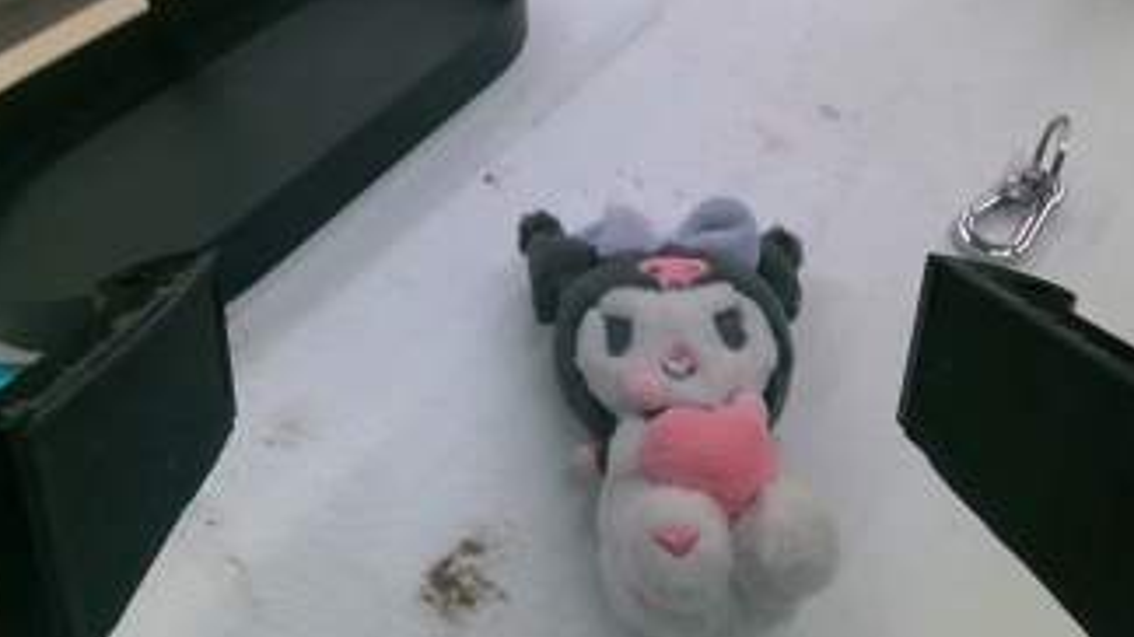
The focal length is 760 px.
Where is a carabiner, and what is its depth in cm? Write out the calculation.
Location: (1027, 194)
Endpoints: (1008, 177), (1048, 216)
Size in pixels = √((1048 - 1008)² + (216 - 177)²) = 56 px
Physical size ≈ 1.9 cm
Distance = focal length · physical size / size in pixels = 760 · 1.9 / 56 = 25.8 cm
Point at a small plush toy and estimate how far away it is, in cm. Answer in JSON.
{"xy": [673, 306], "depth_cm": 19.4}
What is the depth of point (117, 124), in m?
0.353
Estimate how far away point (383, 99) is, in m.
0.349
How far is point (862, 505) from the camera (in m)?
0.208
